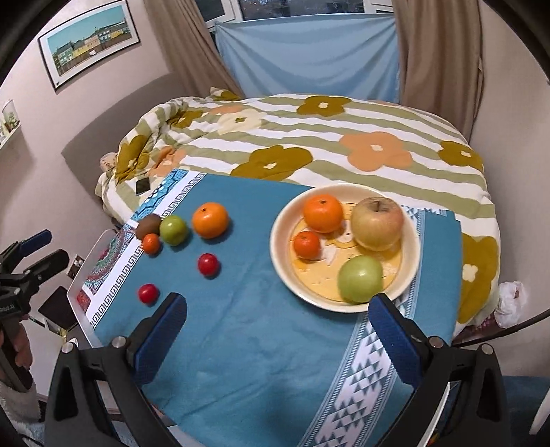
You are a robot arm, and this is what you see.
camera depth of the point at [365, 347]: 20.1 cm.
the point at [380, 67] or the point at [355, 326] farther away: The point at [380, 67].
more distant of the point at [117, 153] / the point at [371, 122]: The point at [117, 153].
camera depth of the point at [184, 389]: 19.7 cm.
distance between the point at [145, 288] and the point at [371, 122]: 99.8 cm.
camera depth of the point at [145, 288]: 28.2 cm.
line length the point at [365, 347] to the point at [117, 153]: 145.9 cm.
